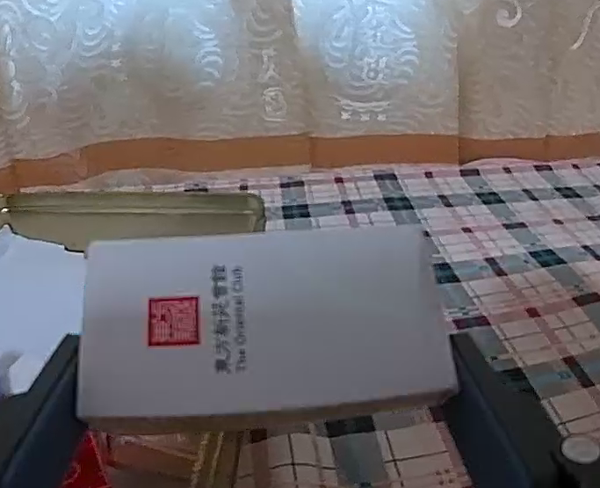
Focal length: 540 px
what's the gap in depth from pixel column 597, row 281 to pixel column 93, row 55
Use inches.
4.8 in
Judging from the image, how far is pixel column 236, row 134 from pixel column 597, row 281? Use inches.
12.9 in
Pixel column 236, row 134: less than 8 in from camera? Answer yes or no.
no
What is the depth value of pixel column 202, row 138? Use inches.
19.0 in
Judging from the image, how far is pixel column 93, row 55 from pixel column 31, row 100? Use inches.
2.8 in
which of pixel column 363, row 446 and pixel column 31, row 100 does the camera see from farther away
pixel column 31, row 100
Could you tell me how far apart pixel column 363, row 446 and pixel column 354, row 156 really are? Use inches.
13.2 in
